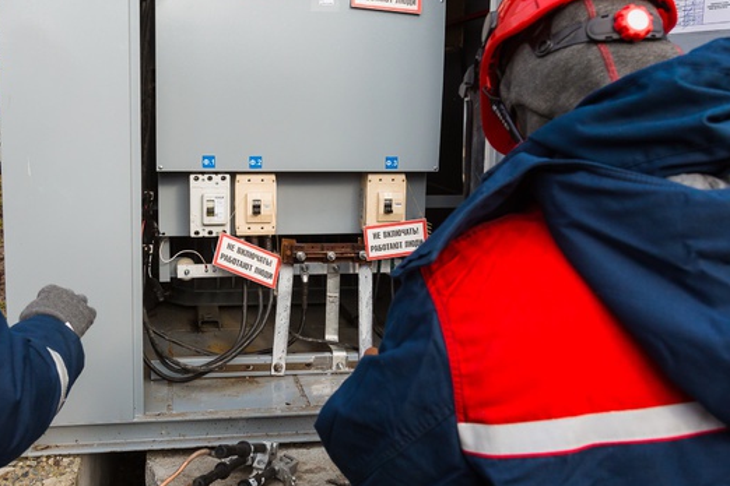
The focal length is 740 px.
farthest of the gray glove at 62,307 and the gray metal panel at 294,83: The gray metal panel
